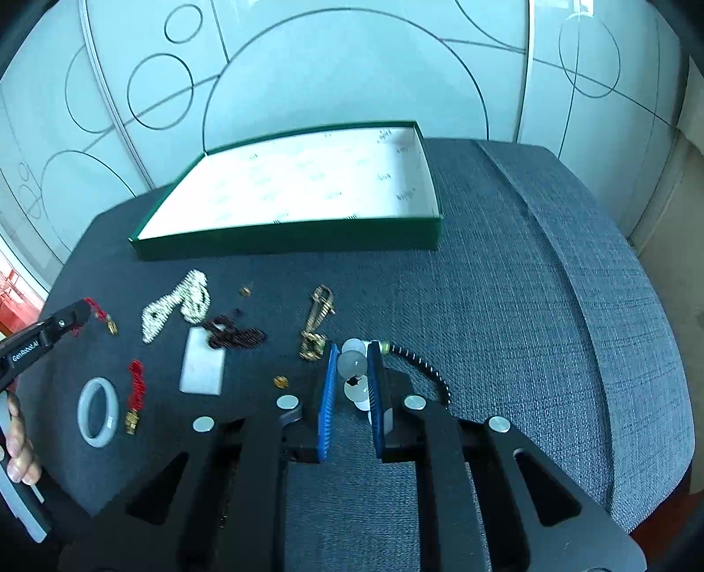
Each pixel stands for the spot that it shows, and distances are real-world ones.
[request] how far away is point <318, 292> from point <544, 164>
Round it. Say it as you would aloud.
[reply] Thirty-six centimetres
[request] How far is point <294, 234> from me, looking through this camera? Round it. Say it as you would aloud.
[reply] Twenty-one centimetres
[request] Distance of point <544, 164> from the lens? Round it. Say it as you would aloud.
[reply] Twenty-nine centimetres
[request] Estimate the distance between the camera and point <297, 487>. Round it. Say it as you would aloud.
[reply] Twelve centimetres
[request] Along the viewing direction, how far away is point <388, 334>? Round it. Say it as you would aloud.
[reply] Seventeen centimetres
